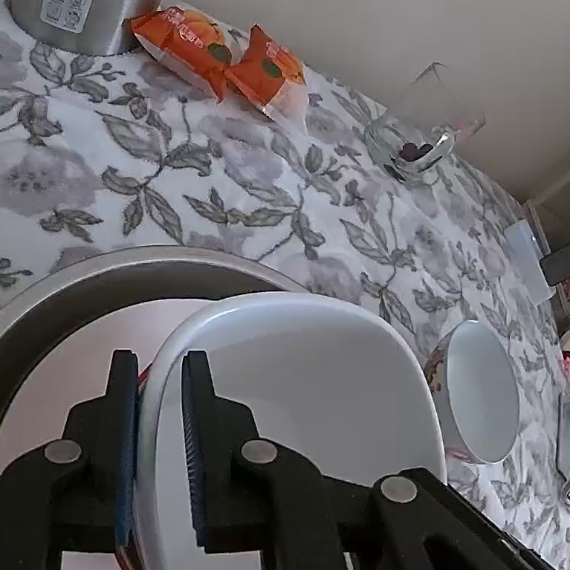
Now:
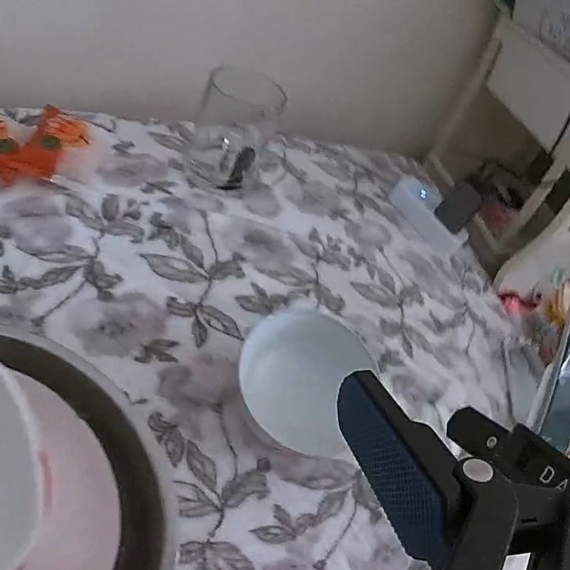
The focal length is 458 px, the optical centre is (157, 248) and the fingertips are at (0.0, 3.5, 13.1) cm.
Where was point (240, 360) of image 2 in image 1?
[447, 360]
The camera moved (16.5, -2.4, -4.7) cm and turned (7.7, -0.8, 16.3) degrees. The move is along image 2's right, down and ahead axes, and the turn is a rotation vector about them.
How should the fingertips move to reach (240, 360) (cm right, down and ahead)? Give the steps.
Same point in image 1: (447, 360)
Lens distortion: too large to triangulate
Depth ≈ 29.4 cm
Right of the camera ≈ 5.5 cm
Down from the camera ≈ 7.4 cm
From the fingertips = (right, down, depth) − fingertips = (5.5, 7.4, 29.4) − (0.0, 3.5, 13.1) = (5.5, 3.9, 16.3) cm
Between the fingers? no
